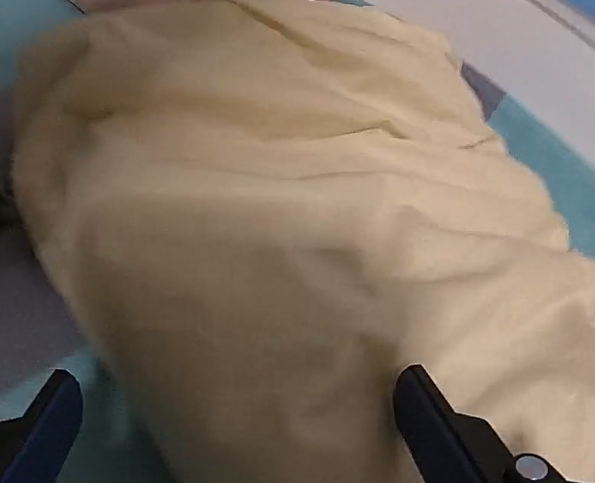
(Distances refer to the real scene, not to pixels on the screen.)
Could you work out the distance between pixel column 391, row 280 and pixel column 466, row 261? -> 42 mm
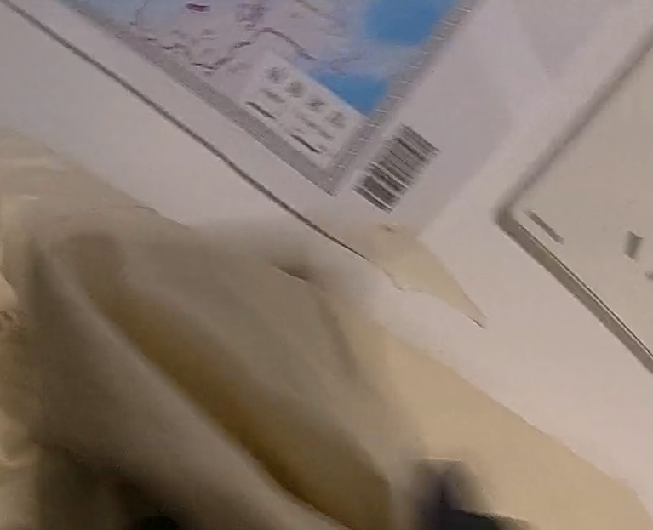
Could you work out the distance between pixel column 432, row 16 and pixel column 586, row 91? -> 54 mm
